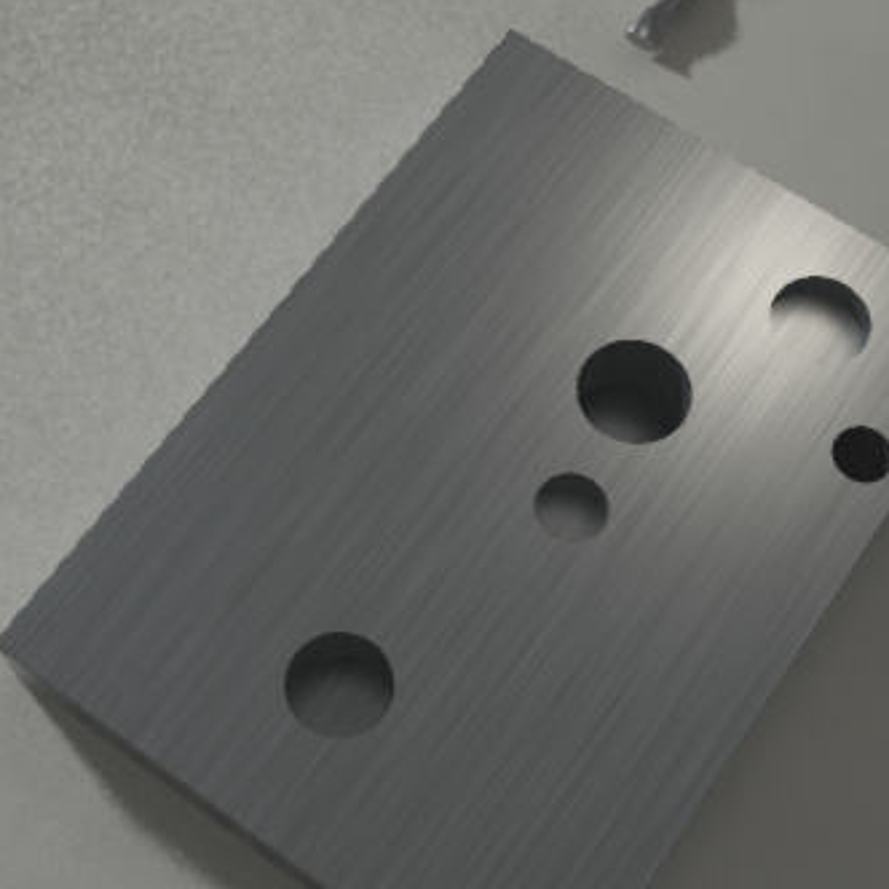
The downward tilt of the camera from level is 66 degrees.
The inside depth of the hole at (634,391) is 2.3 cm.
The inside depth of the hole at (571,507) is 0.9 cm.
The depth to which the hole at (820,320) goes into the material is 0.8 cm.
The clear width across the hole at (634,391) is 2.7 cm.
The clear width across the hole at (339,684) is 2.4 cm.
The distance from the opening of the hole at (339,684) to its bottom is 1.9 cm.
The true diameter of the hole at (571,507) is 1.7 cm.
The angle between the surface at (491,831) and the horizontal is 0 degrees.
